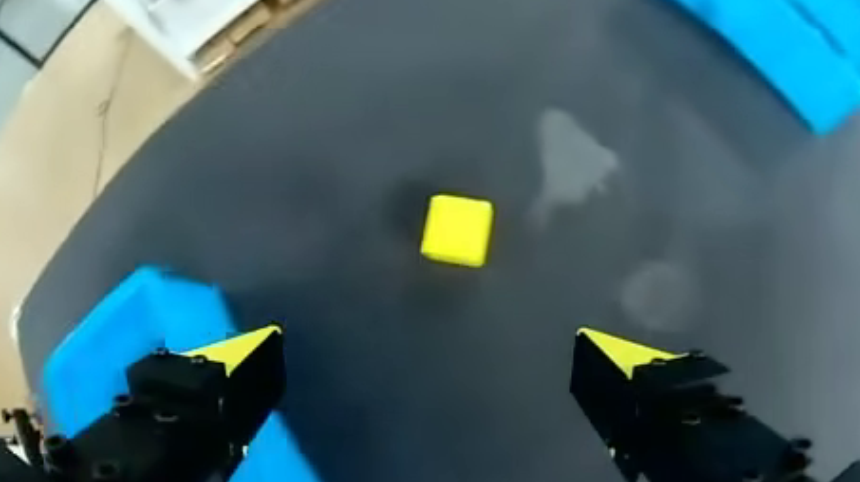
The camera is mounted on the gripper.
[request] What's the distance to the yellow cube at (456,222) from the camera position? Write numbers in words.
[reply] twenty-one centimetres
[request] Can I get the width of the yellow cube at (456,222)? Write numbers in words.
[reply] three centimetres
